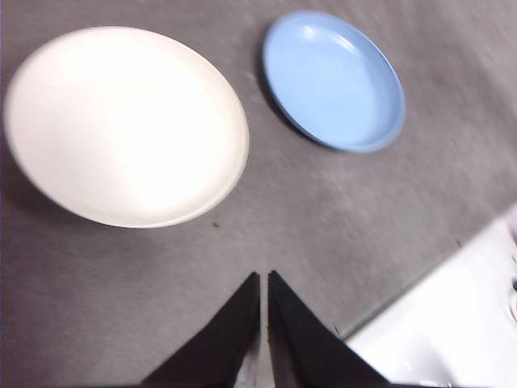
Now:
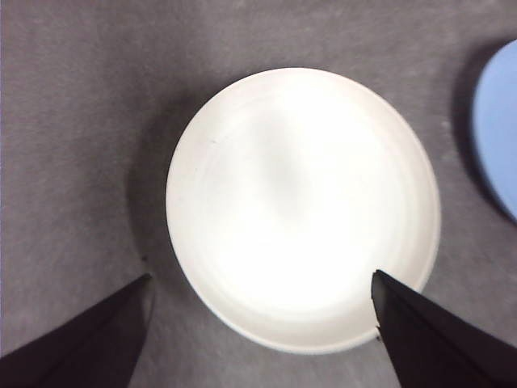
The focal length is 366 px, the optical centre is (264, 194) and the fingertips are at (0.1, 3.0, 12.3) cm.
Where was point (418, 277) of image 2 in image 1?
[231, 176]
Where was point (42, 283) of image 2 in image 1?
out of view
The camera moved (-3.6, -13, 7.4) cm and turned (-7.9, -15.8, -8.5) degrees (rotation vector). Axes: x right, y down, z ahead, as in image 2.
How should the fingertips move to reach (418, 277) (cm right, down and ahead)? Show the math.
Same point in image 1: (231, 176)
Lens distortion: small
With the camera's turn undone = (231, 176) rotated by (7.9, 15.8, 8.5) degrees = (340, 127)
Parallax in y = 127 - 277 = -150 px
Pixels from centre = 127 - 194 = -67 px
Depth = (focal length × move down - pixels from centre × move ahead) / parallax = (366 × (-13) - (-67) × 7.4) / (-150) = (-4758 - (-495.8)) / (-150) = -4262.2 / (-150) = 28.4 cm
Right of the camera ≈ 11.8 cm
Down from the camera ≈ 6.4 cm
From the fingertips = (right, down, depth) - fingertips = (11.8, 6.4, 28.4) - (0.1, 3.0, 12.3) = (11.7, 3.4, 16.1) cm
Between the fingers? no
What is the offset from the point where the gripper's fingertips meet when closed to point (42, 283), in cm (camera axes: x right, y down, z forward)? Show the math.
Same point in image 1: out of view, so can't triangulate
Estimated depth ≈ 24.8 cm
Right of the camera = (x - centre x) × depth / focal length = (42 - 264) × 24.8 / 366 = -15.0 cm
Down from the camera = (y - centre y) × depth / focal length = (283 - 194) × 24.8 / 366 = 6.0 cm
From the fingertips = (right, down, depth) - fingertips = (-15.0, 6.0, 24.8) - (0.1, 3.0, 12.3) = (-15.1, 3.0, 12.5) cm
Between the fingers? no
